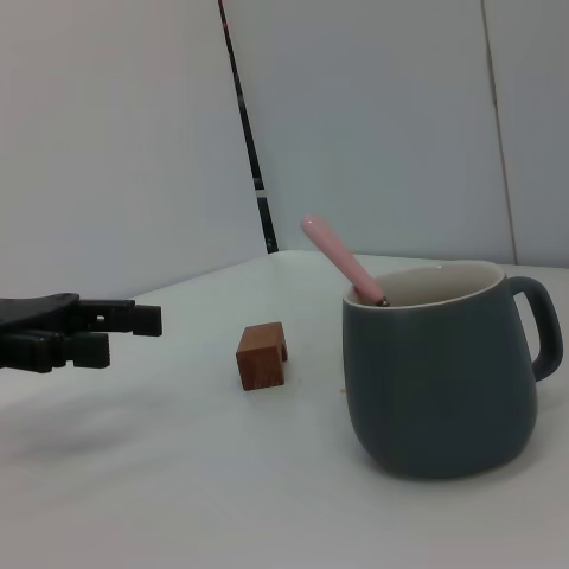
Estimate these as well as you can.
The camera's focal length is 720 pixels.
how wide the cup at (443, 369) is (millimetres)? About 121 millimetres, judging by the image.
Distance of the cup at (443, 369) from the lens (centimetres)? About 32.2 centimetres from the camera.
